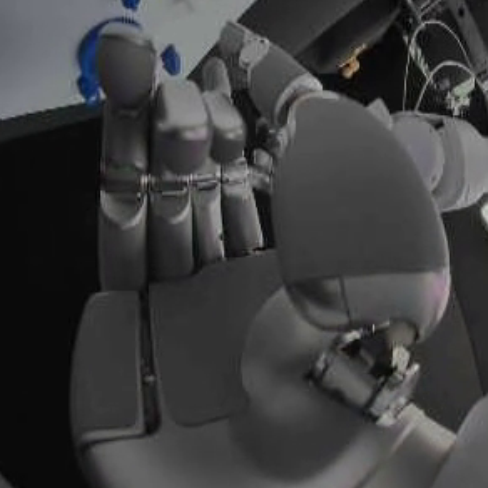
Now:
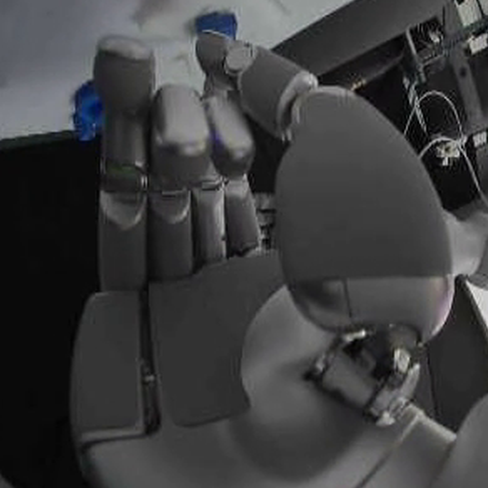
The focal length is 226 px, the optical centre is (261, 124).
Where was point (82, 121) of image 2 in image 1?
[87, 83]
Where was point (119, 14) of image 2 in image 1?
out of view
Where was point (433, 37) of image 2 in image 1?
out of view
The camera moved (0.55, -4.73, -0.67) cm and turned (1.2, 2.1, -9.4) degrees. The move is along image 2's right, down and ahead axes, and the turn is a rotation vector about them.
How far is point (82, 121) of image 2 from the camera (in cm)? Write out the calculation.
Same point in image 1: (87, 83)
Lens distortion: too large to triangulate
Depth ~ 16.4 cm
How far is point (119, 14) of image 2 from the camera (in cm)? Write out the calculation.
Same point in image 1: out of view, so can't triangulate
Depth ~ 10.3 cm
